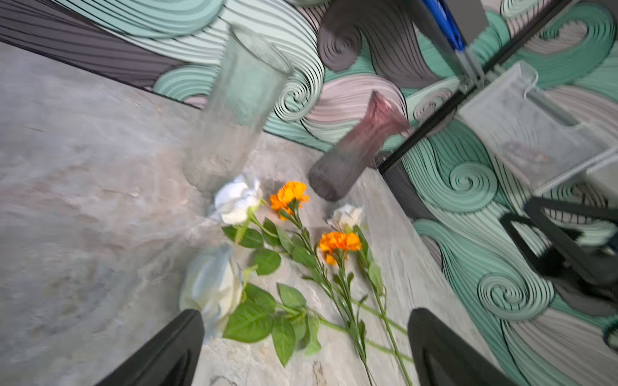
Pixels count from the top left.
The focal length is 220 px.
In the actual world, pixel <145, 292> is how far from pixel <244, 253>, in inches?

approx 4.6 in

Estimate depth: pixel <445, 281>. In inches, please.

Roughly 24.0 in.

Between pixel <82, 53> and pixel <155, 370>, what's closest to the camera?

That's pixel <155, 370>.

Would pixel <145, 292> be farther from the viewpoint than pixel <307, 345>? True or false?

False.

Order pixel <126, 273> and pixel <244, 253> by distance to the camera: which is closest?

Looks like pixel <126, 273>.

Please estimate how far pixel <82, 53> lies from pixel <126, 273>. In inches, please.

Roughly 13.8 in in a straight line.

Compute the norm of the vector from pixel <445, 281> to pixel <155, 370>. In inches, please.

I get 28.4 in.

